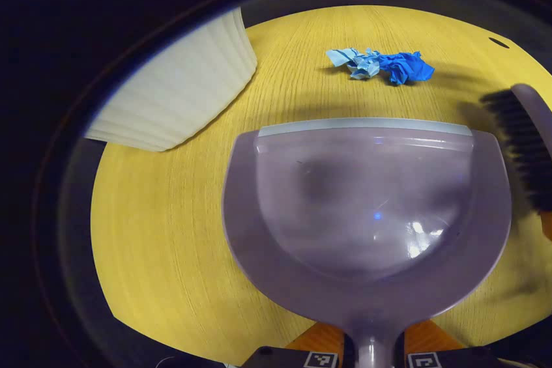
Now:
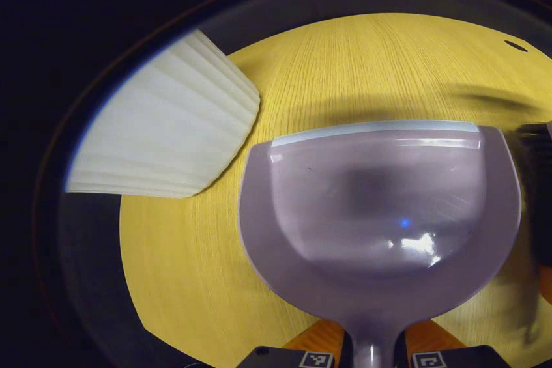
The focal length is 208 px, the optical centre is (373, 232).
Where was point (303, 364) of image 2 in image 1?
on the gripper
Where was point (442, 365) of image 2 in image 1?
on the gripper
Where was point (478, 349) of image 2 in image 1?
on the gripper
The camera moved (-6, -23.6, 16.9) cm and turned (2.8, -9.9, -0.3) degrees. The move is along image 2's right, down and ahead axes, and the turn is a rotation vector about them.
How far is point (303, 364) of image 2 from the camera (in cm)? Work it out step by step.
In image 1: it moves with the camera, so can't triangulate
Depth ≈ 6.6 cm
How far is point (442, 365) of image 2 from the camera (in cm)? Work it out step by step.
In image 1: it moves with the camera, so can't triangulate
Depth ≈ 6.4 cm
